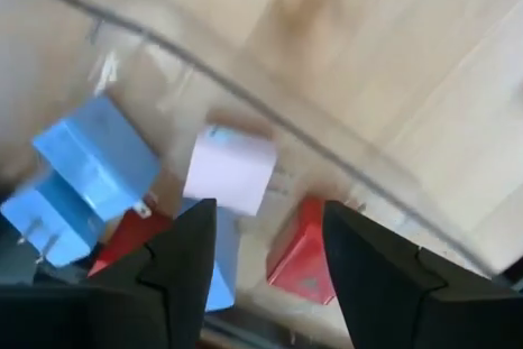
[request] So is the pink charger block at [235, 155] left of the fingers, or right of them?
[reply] Left.
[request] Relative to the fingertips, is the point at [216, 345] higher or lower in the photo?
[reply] Lower.
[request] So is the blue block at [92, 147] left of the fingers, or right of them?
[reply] Left.
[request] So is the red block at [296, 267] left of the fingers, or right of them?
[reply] Right.
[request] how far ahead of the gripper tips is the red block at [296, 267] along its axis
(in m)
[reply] Roughly 0.088 metres.
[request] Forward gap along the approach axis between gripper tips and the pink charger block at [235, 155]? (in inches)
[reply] Roughly 3.3 inches.
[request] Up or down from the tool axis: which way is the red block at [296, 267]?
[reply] Down.
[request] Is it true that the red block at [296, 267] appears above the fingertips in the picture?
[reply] No.
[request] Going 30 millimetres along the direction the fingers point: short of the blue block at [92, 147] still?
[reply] Yes.
